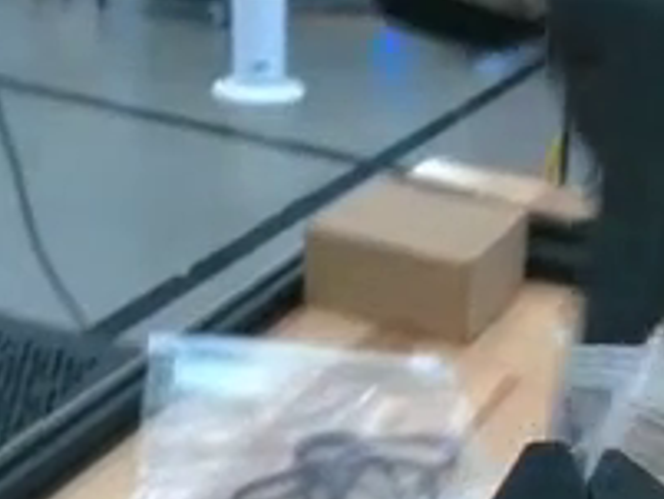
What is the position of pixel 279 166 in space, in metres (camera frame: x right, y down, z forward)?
(-0.143, -0.239, 3.227)

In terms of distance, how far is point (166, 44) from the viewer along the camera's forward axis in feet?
14.55

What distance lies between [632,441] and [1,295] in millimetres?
2382

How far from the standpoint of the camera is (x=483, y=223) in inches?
25.93

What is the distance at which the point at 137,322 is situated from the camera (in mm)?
2338

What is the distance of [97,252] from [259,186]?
1.929 feet

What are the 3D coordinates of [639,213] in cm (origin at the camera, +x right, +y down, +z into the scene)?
(4.7, -0.6, 15.8)

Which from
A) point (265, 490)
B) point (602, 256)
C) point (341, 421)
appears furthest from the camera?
point (341, 421)

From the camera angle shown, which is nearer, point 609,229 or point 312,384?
point 609,229

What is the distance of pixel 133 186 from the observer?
303.9cm

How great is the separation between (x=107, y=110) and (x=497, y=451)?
10.796 feet

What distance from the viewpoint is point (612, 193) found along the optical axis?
0.16 meters

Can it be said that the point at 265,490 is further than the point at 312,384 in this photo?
No

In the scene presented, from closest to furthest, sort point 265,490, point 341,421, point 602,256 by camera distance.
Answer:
point 602,256, point 265,490, point 341,421

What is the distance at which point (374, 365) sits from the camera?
576 millimetres

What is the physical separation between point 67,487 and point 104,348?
16.91 inches

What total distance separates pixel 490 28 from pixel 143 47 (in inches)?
168.38

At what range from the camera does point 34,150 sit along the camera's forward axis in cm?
325.5

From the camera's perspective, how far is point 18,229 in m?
2.75

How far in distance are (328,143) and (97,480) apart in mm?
2941

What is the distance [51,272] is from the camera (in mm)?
2520

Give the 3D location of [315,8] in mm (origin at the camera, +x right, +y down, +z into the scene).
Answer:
(-54, -1060, 4858)
